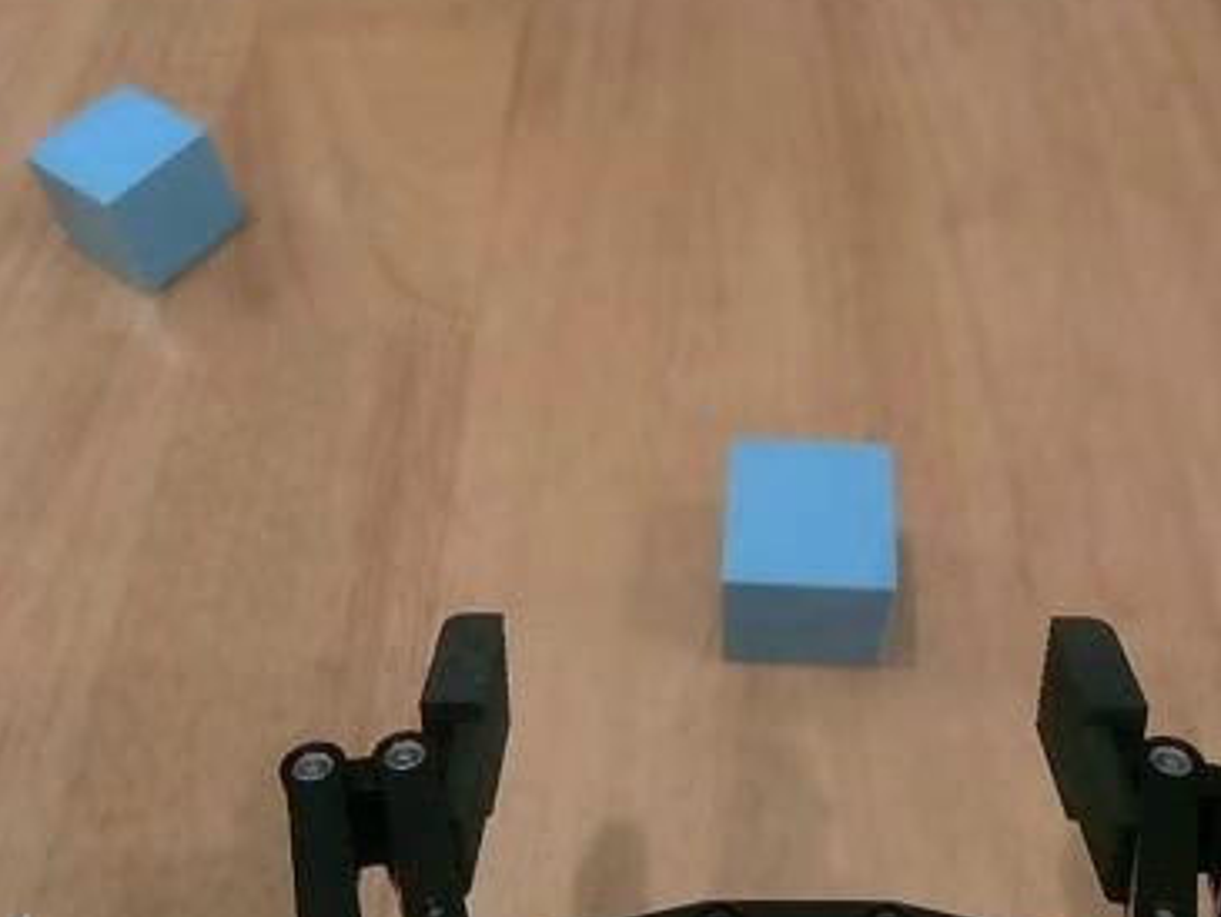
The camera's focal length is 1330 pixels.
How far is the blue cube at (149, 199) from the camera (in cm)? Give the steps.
Physical size ≈ 4.2 cm
Edge pixels: (81, 110), (195, 259)
Apparent size = √((195 - 81)² + (259 - 110)²) = 188 px
Distance from the camera = focal length · physical size / apparent size = 1330 · 4.2 / 188 = 29.7 cm
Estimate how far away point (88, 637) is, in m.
0.253
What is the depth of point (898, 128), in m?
0.340
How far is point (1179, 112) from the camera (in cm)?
34.2
